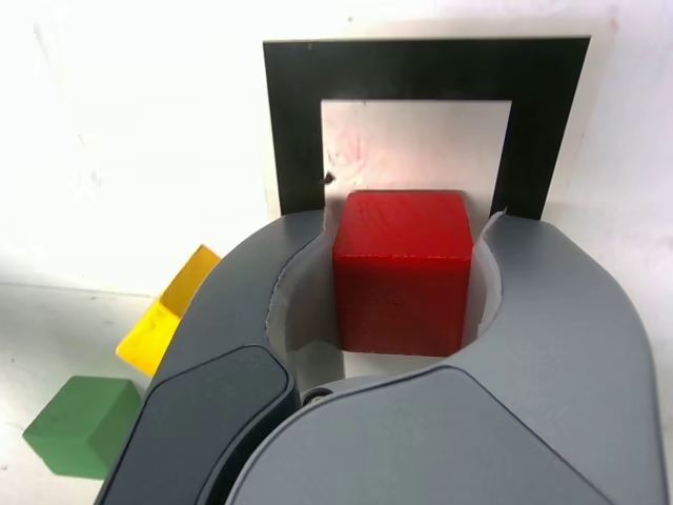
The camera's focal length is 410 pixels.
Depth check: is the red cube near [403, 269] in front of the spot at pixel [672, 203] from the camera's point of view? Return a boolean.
True
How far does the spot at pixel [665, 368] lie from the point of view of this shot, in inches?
7.0 in, roughly.
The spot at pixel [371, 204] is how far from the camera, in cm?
Close to 14.0 cm.
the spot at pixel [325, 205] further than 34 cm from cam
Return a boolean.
False
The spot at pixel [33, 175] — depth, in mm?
The spot at pixel [33, 175] sits about 171 mm away.
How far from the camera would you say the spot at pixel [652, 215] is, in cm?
Depth: 14.2 cm.
